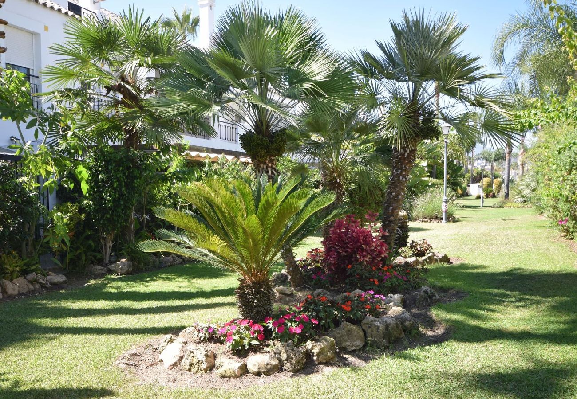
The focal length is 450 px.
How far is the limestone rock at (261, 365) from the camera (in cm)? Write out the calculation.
Edge pixels: (246, 364), (280, 364)
Actual span ~ 35.3 cm
Span in the image = 280 - 246 = 34 px
Depth = focal length * actual span / span in the image = 450 * 35.3 / 34 = 467.2 cm
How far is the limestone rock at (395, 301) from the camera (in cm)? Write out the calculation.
Edge pixels: (384, 300), (403, 300)
Actual span ~ 28.0 cm
Span in the image = 403 - 384 = 19 px
Depth = focal length * actual span / span in the image = 450 * 28.0 / 19 = 663.2 cm
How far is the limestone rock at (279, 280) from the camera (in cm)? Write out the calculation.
Edge pixels: (270, 279), (288, 279)
Actual span ~ 35.6 cm
Span in the image = 288 - 270 = 18 px
Depth = focal length * actual span / span in the image = 450 * 35.6 / 18 = 890.0 cm
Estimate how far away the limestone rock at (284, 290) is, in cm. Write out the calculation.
Edge pixels: (274, 288), (293, 292)
Actual span ~ 31.9 cm
Span in the image = sqrt((293 - 274)**2 + (292 - 288)**2) = 19 px
Depth = focal length * actual span / span in the image = 450 * 31.9 / 19 = 755.5 cm
